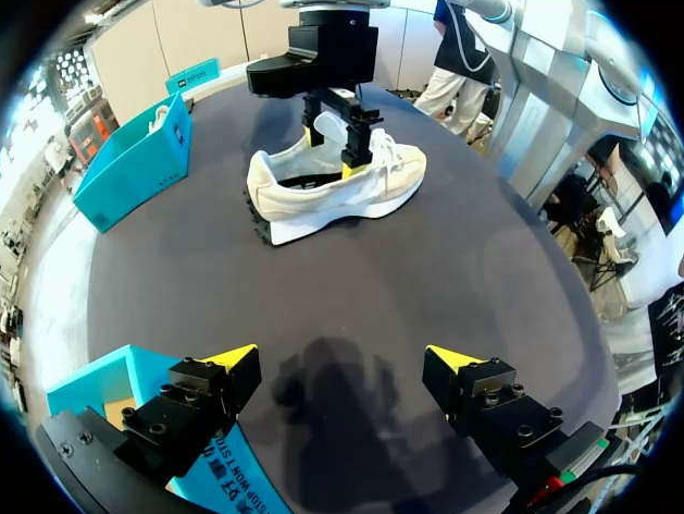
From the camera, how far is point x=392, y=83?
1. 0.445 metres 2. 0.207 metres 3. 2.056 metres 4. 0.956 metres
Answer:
3. 2.056 metres
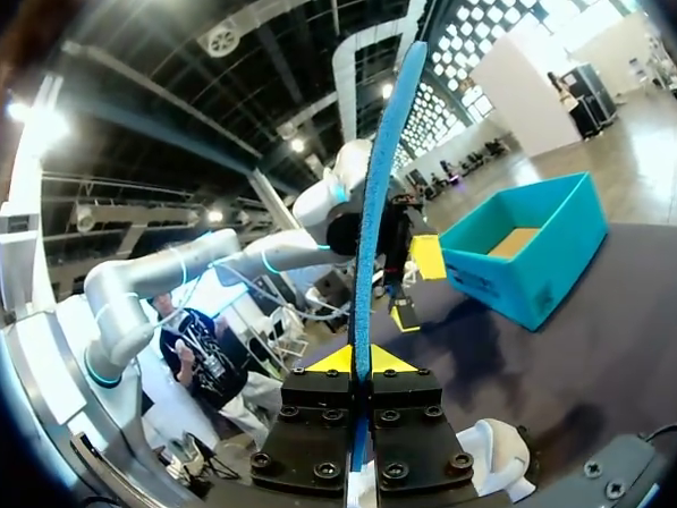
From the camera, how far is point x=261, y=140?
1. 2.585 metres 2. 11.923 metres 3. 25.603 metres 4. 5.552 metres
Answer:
4. 5.552 metres
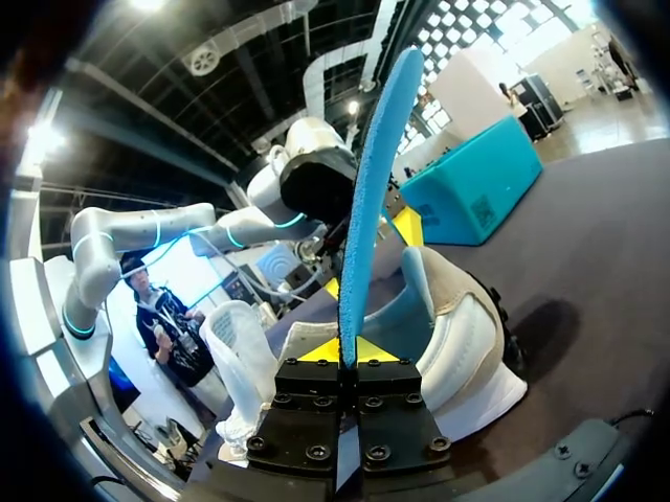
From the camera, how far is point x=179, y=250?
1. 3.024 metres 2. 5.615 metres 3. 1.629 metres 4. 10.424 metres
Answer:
3. 1.629 metres
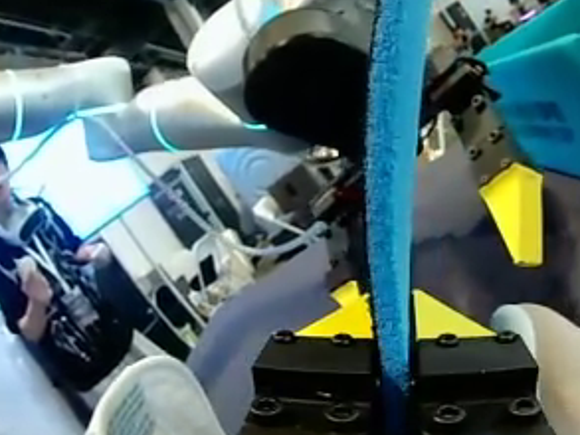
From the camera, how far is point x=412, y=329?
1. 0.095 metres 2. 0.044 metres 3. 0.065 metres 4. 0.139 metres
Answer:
1. 0.095 metres
